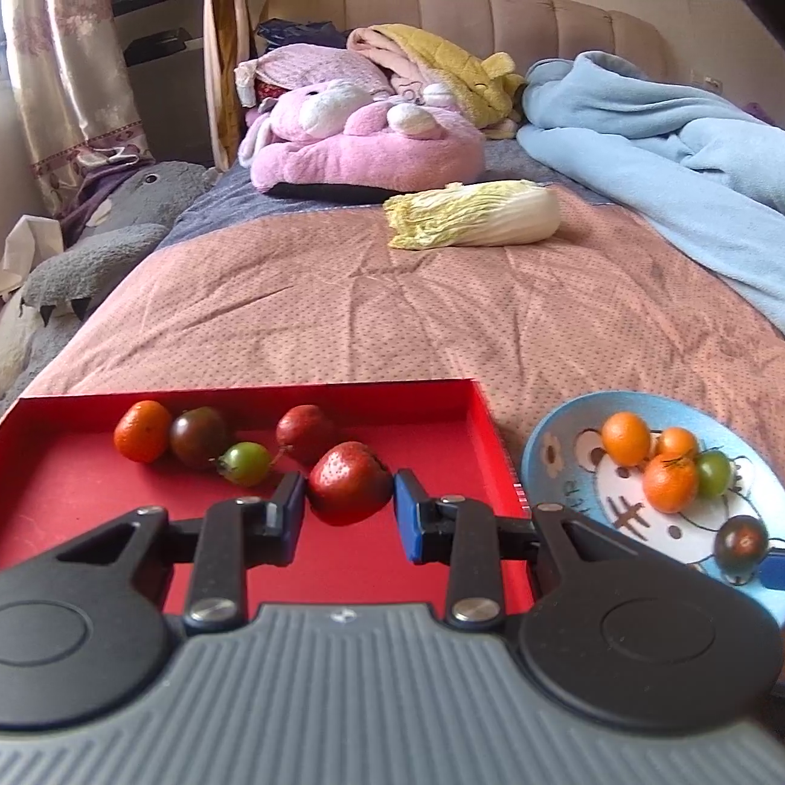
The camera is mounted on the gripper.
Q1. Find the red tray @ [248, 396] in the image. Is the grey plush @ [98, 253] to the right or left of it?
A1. left

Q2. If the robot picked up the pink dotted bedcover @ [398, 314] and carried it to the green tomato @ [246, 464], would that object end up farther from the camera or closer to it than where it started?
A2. closer

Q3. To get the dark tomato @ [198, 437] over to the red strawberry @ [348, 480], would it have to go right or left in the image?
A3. right

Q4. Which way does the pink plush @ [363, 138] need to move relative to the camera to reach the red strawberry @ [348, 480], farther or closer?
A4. closer

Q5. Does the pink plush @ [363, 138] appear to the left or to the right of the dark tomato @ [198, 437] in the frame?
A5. right

